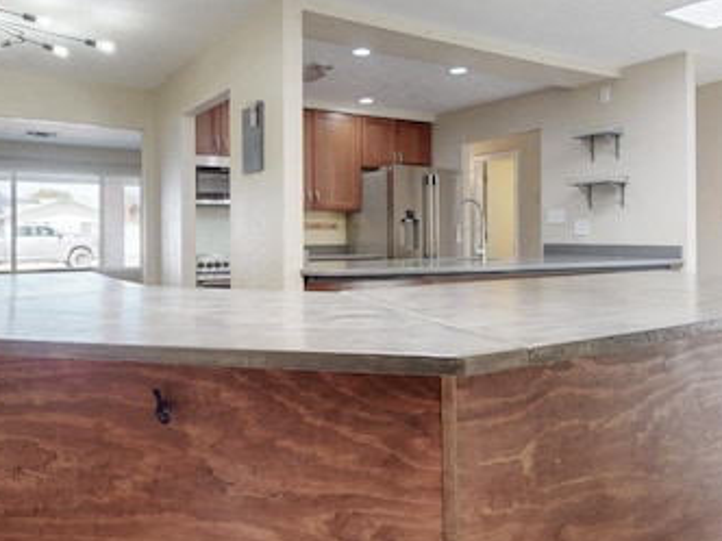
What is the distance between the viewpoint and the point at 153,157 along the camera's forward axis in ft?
16.7

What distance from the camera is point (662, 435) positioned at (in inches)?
61.2

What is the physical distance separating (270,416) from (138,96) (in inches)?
177

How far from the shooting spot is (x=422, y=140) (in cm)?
649

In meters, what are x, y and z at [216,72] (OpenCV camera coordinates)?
(-0.94, -1.28, 3.77)

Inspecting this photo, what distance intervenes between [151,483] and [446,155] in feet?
18.1

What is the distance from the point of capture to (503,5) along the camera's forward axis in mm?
3270

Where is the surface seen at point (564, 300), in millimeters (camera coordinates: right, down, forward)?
(539, 76, 1643)

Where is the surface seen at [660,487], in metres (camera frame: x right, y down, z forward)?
(0.74, 0.53, 1.57)

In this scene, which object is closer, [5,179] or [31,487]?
[31,487]

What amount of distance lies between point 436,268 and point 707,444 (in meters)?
1.92

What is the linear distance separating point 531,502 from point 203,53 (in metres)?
3.59

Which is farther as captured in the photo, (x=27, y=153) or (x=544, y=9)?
(x=27, y=153)

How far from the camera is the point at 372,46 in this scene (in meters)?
3.63

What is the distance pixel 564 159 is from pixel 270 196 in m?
2.90

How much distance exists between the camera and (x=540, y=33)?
149 inches

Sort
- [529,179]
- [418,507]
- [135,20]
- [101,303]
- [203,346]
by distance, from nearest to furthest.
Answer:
[203,346]
[418,507]
[101,303]
[135,20]
[529,179]

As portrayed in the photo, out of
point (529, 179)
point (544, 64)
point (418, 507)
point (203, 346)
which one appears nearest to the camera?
point (203, 346)

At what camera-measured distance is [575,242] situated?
16.5ft

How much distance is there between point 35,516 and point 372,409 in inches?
32.3

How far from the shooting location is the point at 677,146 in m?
4.28

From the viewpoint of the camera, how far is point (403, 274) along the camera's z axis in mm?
3189

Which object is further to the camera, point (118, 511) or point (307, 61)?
point (307, 61)
